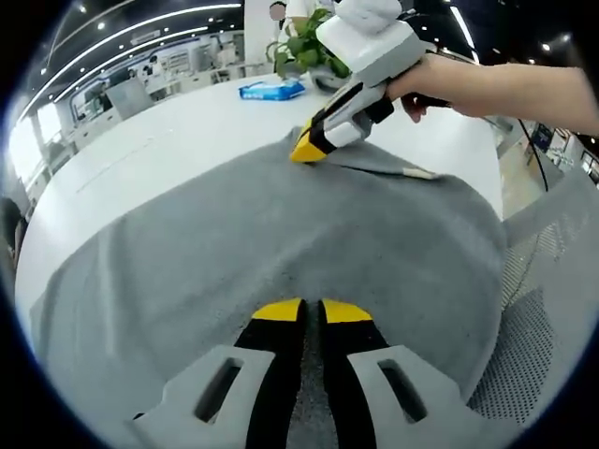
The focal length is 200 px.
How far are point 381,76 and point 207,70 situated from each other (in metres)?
2.587

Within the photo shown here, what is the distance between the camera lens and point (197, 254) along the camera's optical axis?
0.140 m

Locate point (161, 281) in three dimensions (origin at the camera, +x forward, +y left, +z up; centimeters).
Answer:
(12.0, 11.5, -4.9)

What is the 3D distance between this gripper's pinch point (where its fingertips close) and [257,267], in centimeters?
3.8

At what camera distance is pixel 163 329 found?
95 mm

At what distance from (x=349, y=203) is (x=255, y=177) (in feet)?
0.341

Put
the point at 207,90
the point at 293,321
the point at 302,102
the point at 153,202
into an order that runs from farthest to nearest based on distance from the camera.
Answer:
the point at 207,90 > the point at 302,102 > the point at 153,202 > the point at 293,321

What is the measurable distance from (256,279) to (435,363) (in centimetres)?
14.2

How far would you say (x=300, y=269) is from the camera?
0.449ft

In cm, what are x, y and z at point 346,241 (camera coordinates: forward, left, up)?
(15.4, -3.1, -1.8)

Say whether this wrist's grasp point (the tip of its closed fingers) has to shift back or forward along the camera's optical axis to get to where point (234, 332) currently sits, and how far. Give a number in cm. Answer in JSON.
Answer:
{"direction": "back", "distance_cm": 2.1}

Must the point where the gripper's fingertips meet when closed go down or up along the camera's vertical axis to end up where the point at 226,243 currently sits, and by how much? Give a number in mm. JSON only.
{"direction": "up", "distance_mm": 30}

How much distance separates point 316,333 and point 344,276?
4.5cm

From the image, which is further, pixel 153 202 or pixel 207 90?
pixel 207 90

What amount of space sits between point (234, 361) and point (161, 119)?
650 millimetres

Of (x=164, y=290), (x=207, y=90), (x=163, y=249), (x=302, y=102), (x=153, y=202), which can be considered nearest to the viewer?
(x=164, y=290)

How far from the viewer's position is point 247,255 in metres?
0.142

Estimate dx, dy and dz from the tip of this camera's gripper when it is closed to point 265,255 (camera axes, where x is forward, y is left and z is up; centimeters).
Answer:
(1.9, 2.8, 2.3)

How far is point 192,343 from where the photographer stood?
93 mm

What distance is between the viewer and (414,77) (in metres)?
0.112

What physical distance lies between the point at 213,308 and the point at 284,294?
5.0 cm

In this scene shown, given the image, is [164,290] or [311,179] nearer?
[164,290]

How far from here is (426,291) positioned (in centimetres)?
12.4

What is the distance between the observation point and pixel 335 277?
0.134 m

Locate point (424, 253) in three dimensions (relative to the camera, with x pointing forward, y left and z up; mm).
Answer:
(148, -101, -30)

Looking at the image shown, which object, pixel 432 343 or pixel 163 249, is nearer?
pixel 432 343

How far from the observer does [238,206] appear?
0.177 meters
